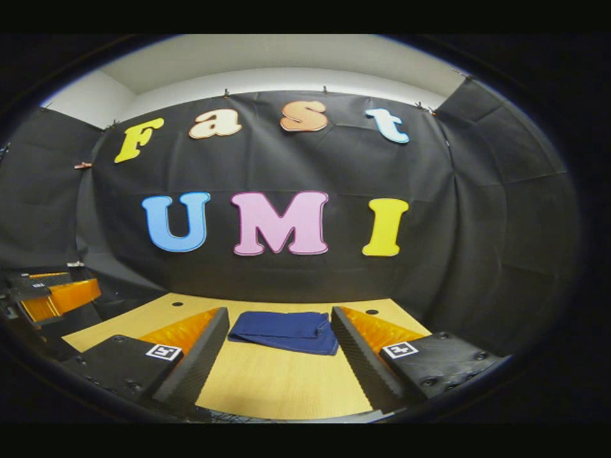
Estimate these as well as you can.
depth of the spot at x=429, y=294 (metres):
0.84
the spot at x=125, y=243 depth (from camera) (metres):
0.62
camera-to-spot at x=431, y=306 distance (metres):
0.85
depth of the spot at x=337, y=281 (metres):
0.82
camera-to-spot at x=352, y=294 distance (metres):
0.84
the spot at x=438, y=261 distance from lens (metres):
0.81
